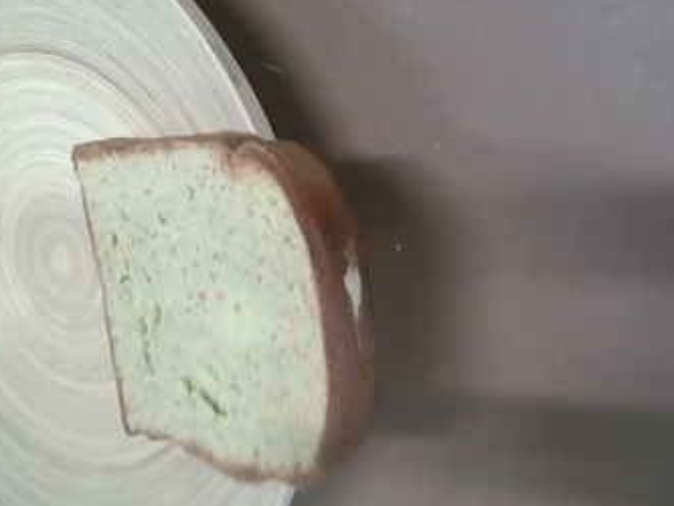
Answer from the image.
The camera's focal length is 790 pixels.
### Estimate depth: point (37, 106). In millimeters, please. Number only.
338

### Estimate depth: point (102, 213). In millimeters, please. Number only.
299

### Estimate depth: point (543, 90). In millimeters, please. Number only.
237

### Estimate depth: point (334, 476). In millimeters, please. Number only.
314

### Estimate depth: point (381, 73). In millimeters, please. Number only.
267

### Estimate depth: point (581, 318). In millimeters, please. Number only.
245

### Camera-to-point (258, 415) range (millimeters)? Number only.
241

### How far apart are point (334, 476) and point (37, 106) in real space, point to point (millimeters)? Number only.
195

